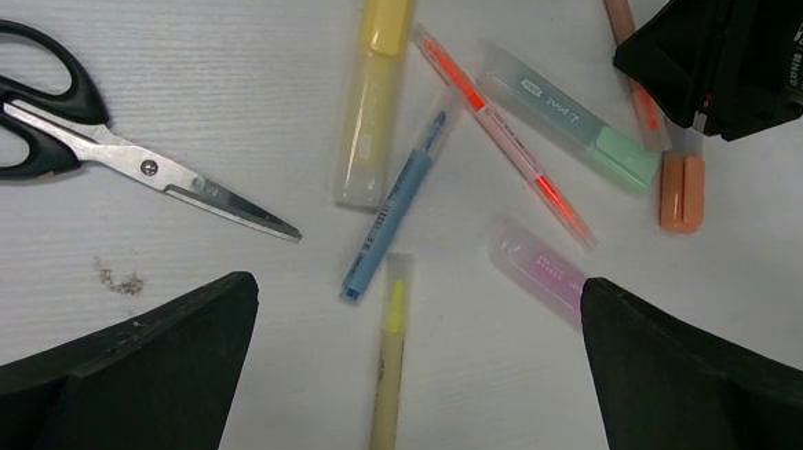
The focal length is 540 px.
Question: gripper has to go right for the blue pen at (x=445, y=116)?
[1] Yes [2] No
Answer: [1] Yes

Question: Would the gripper still be short of the blue pen after advancing 6 cm in the direction it points?
[1] No [2] Yes
Answer: [2] Yes

Question: Is the yellow marker at (x=372, y=109) still farther away than 22 cm along the line the tool tip is pointing?
[1] Yes [2] No
Answer: [2] No

Question: lateral offset of the yellow marker at (x=372, y=109) from the gripper fingers?
[1] 2.5 cm left [2] 2.5 cm right
Answer: [1] 2.5 cm left

